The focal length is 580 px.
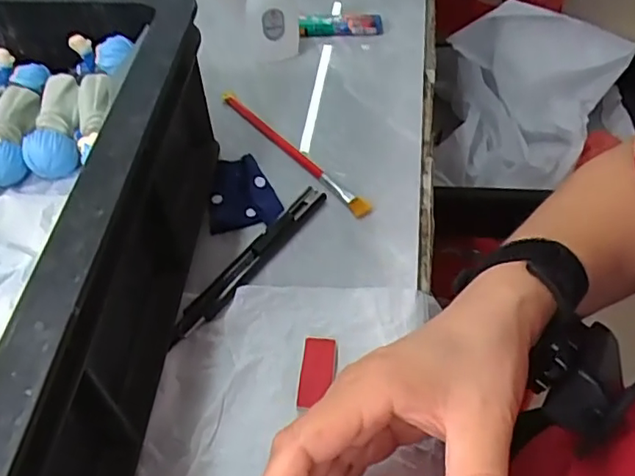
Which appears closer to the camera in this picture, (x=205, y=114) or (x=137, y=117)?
(x=137, y=117)

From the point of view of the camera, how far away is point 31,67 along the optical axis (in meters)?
0.353

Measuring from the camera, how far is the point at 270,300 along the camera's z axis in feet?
1.084

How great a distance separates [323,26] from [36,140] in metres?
0.257

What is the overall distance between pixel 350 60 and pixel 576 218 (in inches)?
8.77

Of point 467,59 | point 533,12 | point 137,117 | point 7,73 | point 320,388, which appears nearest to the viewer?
point 137,117

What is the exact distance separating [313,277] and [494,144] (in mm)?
403

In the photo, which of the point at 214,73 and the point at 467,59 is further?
the point at 467,59

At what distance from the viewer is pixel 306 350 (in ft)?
1.035

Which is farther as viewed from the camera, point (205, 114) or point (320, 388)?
point (205, 114)

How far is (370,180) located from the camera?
389mm

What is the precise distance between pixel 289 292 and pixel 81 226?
140mm

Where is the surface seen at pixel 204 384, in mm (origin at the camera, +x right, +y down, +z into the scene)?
(-59, 76, 303)

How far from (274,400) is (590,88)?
0.541 metres

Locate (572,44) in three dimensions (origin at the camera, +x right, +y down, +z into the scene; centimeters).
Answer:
(25.5, -19.4, 58.3)

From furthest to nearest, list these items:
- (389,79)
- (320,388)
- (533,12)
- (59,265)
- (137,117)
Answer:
(533,12), (389,79), (320,388), (137,117), (59,265)

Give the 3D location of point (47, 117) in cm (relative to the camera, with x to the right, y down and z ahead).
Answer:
(-14.9, -6.7, 32.1)

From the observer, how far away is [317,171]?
0.396 m

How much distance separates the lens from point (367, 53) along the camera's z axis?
456mm

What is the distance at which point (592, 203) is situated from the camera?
31.7 cm

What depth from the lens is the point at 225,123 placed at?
0.429 meters

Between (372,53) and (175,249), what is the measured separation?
0.777 ft

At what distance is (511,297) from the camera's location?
0.261m
